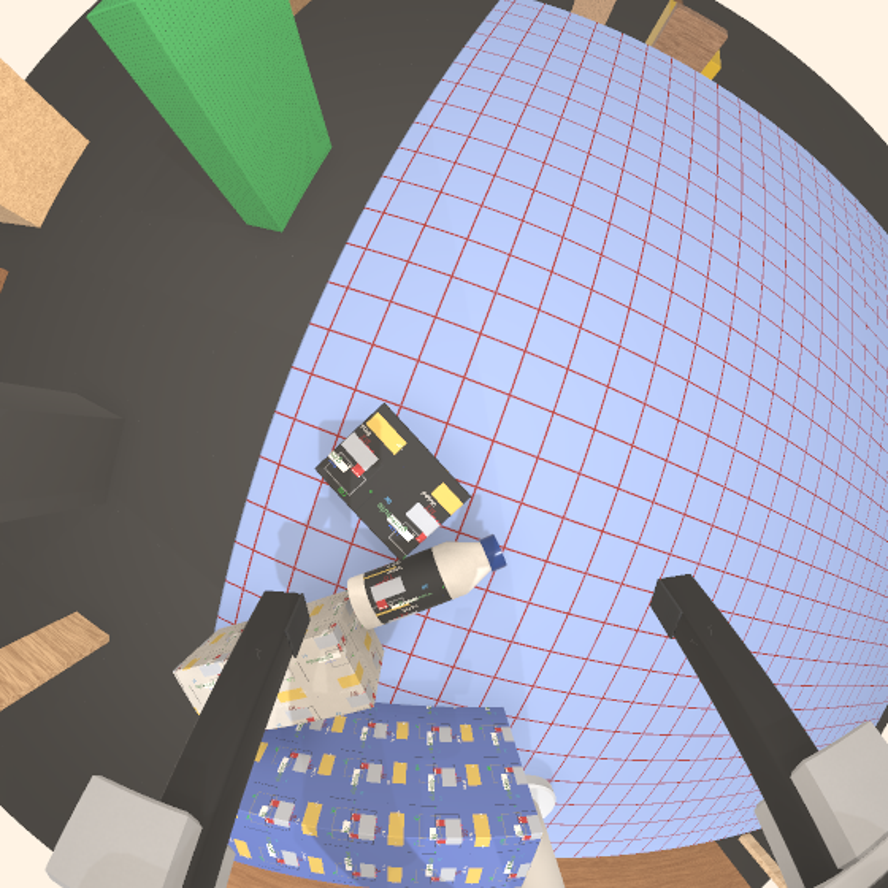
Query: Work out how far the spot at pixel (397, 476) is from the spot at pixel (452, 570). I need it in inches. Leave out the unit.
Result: 3.4
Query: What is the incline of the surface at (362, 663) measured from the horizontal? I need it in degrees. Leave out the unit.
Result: 90
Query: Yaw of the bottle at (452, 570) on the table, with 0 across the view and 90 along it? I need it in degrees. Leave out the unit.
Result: 22
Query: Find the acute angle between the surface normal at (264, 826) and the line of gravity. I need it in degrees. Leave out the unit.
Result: 0
